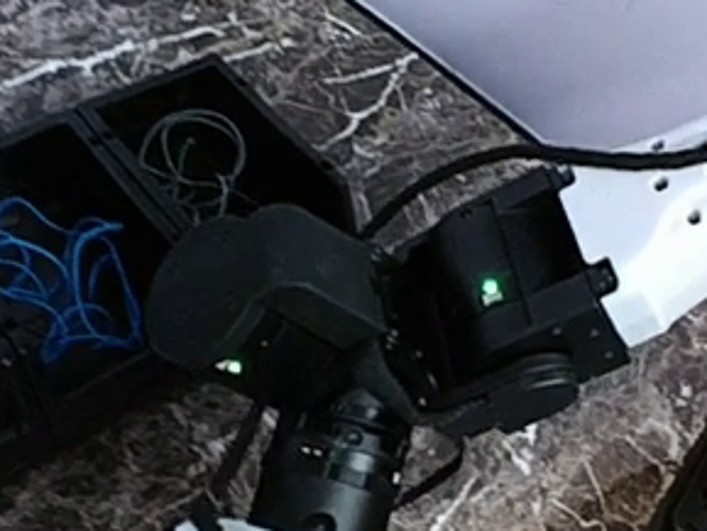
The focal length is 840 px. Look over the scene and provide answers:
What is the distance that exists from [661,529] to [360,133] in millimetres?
393

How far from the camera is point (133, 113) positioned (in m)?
0.548

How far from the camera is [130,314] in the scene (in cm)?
51.5

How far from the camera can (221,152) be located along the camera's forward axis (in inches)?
23.28

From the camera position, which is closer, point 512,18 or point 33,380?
point 33,380

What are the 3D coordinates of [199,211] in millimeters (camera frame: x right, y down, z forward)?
(-107, -37, 577)

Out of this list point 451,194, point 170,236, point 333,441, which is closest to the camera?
point 333,441

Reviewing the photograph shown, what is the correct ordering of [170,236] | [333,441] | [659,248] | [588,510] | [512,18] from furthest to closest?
[512,18], [588,510], [170,236], [333,441], [659,248]

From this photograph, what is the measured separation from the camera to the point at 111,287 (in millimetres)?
515

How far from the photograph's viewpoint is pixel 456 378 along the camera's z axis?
1.024 feet

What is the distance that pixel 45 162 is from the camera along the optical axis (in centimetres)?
51.2

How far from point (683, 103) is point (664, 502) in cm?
35.9

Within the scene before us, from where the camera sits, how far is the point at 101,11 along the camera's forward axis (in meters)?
0.691

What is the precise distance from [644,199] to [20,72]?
511 millimetres

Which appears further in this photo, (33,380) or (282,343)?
(33,380)

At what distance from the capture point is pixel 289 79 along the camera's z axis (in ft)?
2.329

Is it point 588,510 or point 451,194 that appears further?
point 451,194

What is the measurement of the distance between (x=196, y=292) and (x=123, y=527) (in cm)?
21.5

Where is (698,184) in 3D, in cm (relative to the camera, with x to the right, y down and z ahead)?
(12.5, -2.7, 28.6)

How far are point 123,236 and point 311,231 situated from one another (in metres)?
0.255

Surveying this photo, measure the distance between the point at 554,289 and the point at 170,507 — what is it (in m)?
0.272

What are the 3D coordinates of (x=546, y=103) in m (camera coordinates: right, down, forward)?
(0.196, -0.159, 0.819)

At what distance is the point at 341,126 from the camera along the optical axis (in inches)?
27.33
